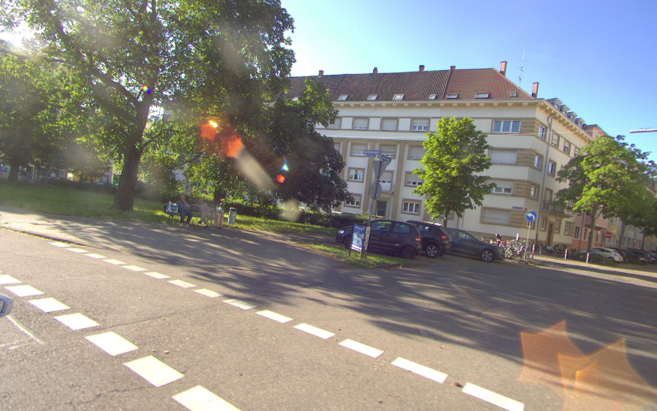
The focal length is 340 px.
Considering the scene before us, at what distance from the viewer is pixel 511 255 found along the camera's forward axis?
20.3 metres

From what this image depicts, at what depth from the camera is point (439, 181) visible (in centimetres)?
2448

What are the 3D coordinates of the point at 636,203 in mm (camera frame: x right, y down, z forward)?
(30277, -1037, 33336)

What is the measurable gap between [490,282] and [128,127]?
1537cm

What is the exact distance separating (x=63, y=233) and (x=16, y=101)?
1037 cm

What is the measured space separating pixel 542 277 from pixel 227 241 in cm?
1229

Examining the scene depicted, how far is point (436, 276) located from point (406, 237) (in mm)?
3571

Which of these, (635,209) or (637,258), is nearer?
(635,209)

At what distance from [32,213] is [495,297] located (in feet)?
50.2

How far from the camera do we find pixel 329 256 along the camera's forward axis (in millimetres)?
11756

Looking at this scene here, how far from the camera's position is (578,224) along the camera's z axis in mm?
45847

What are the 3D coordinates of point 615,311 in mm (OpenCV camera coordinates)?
(7071, 2308, 8357)

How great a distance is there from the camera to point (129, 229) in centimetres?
1102

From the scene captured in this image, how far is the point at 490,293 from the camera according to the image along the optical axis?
8.53 meters

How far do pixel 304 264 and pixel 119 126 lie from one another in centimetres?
1024

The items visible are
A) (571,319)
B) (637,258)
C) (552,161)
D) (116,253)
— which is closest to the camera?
(571,319)

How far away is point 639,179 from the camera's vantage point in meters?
31.3

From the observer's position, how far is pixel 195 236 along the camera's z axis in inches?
454

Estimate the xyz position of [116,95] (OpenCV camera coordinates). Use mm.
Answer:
(-7680, -4132, 12162)

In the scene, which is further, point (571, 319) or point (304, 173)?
point (304, 173)

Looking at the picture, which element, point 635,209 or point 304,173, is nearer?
point 304,173

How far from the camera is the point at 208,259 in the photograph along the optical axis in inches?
343

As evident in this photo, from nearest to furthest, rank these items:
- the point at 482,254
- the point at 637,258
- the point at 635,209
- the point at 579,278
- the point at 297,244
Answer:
the point at 297,244
the point at 579,278
the point at 482,254
the point at 635,209
the point at 637,258
